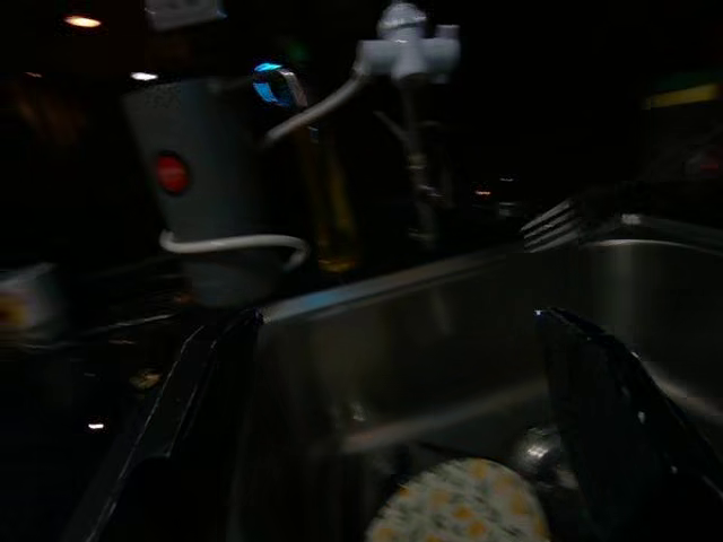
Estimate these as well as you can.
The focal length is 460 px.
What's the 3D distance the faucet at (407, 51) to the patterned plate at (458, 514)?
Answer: 15.9 in
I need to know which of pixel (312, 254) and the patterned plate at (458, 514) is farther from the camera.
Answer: pixel (312, 254)
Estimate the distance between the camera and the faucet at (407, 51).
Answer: 15.0 in
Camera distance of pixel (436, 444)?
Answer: 22.0 in
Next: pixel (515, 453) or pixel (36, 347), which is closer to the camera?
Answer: pixel (515, 453)
